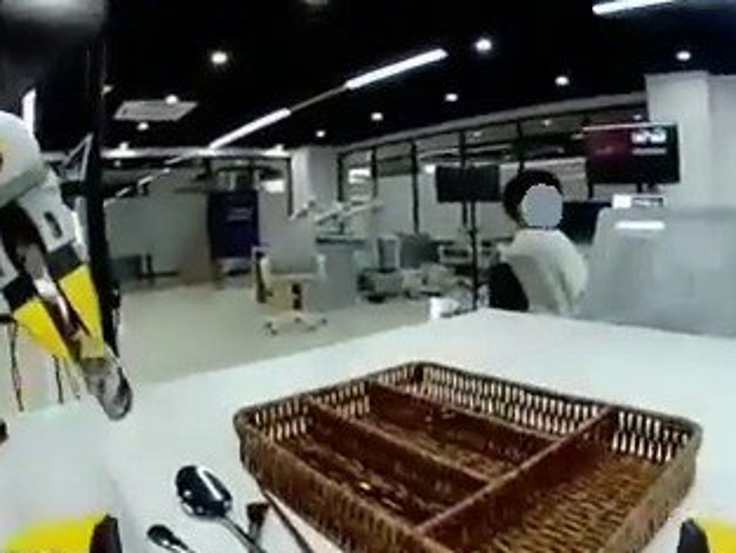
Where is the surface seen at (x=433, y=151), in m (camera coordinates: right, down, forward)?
(0.783, -1.509, 5.837)

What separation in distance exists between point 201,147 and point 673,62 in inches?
213.22

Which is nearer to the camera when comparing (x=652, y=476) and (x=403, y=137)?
(x=652, y=476)

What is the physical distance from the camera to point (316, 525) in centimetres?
33.4

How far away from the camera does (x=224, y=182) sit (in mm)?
5858

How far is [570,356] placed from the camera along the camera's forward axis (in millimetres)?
758

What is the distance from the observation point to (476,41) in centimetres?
439.6

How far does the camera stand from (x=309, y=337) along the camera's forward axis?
13.319 ft

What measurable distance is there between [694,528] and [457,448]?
367 millimetres

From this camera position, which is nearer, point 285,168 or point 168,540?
point 168,540

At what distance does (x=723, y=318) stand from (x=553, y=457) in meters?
0.73

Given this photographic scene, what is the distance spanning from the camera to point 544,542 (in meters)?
0.28

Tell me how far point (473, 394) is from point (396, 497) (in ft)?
0.62

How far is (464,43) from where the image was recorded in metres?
4.47

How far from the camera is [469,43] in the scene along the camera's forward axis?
4.46 meters

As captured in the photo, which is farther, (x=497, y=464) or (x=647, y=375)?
(x=647, y=375)

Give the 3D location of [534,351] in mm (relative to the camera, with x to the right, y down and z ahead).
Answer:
(284, 127, 807)

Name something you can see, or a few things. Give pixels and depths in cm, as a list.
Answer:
- wicker tray [473,474]: 32.0 cm
